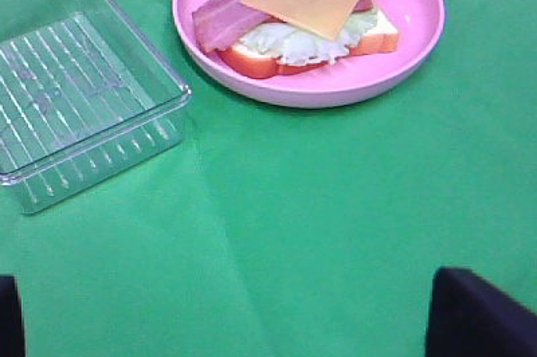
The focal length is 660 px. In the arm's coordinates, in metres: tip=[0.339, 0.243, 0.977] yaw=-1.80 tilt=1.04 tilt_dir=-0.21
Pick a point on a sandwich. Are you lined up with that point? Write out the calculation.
Sandwich: at (289, 19)
Going straight down, the gripper lands: below the picture
Gap right in the picture ≈ 0.050 m
Gap up in the picture ≈ 0.331 m
Picture right, in the arm's axes = (cos(yaw), sin(yaw)) = (cos(-1.80), sin(-1.80)) = (-0.227, -0.974)
Picture up, in the arm's axes = (-sin(yaw), cos(yaw)) = (0.974, -0.227)
Move = gap right · picture right + gap up · picture up = 0.050 · (-0.227, -0.974) + 0.331 · (0.974, -0.227) = (0.311, -0.124) m
Goal = tip + move = (0.339, 0.243) + (0.311, -0.124) = (0.650, 0.119) m
Length of the move = √(0.311² + (-0.124)²) = 0.335 m
Lined up (within 0.02 m)? 0.335 ≥ 0.02, so no
